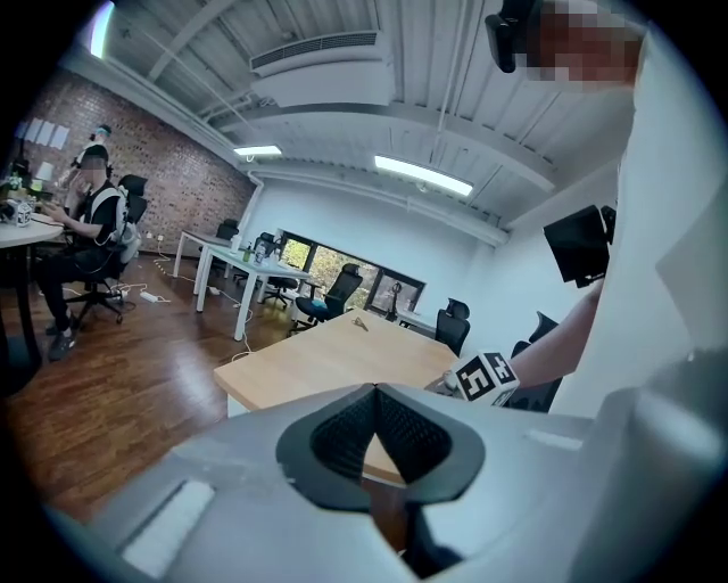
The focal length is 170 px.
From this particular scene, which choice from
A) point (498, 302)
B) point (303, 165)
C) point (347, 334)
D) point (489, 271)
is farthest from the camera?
point (303, 165)

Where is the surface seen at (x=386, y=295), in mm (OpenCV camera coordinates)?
(364, 38, 3310)

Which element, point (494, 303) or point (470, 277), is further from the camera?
point (470, 277)

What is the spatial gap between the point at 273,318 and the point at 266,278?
2.200 feet

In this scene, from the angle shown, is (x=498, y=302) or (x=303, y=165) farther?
(x=303, y=165)

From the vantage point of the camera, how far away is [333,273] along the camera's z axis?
11.180 ft

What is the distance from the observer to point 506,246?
2.064m

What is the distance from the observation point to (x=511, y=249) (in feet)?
6.309

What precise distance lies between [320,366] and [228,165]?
4.729m

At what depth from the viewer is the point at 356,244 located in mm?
3162

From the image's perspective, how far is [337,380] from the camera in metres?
0.395

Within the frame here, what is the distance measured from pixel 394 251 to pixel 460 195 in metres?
1.494

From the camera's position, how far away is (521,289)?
1516 mm

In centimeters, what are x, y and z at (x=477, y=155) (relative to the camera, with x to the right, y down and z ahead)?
(131.6, -166.0, 152.2)

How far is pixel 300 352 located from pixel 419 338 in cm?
91.7

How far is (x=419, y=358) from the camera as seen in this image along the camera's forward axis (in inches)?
30.81

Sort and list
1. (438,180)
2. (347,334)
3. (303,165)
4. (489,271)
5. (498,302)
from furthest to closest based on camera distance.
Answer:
(303,165) > (489,271) > (498,302) > (438,180) > (347,334)

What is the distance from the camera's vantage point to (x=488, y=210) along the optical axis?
2399mm

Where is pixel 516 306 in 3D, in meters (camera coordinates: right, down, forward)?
(1.610, 0.143, 1.508)

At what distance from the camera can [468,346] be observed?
218.3 centimetres

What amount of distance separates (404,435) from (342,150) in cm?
334.9

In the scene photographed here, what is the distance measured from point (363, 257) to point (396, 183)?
1417 mm

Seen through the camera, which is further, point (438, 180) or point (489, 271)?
point (489, 271)
